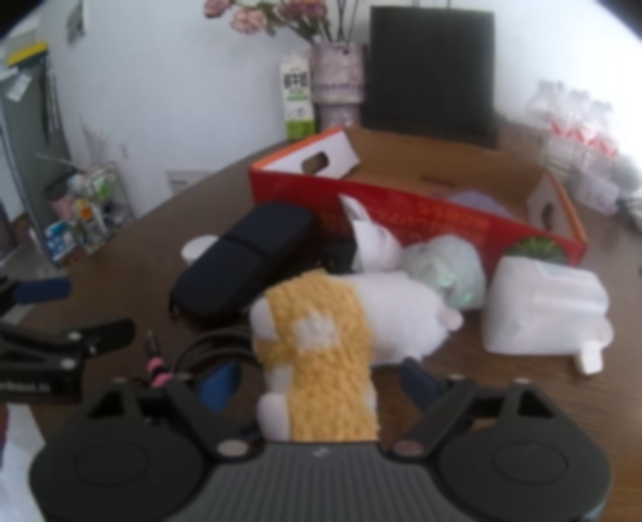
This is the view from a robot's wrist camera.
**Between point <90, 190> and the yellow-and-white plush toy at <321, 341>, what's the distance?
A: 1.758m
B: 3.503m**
A

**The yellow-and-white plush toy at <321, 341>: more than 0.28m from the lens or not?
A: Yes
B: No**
B

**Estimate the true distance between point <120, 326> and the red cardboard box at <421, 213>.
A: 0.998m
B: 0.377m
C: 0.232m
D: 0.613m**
C

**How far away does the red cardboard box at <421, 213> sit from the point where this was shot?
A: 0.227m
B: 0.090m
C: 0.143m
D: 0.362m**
A

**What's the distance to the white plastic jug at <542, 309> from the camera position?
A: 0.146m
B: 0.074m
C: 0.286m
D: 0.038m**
A

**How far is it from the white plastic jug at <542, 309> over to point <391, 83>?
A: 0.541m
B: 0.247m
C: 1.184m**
A

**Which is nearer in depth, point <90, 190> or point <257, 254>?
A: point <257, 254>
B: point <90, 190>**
A

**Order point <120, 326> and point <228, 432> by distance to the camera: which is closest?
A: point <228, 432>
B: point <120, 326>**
A

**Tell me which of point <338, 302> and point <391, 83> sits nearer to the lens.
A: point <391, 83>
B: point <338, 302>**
B

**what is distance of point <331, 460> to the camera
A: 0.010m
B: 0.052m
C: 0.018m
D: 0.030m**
B

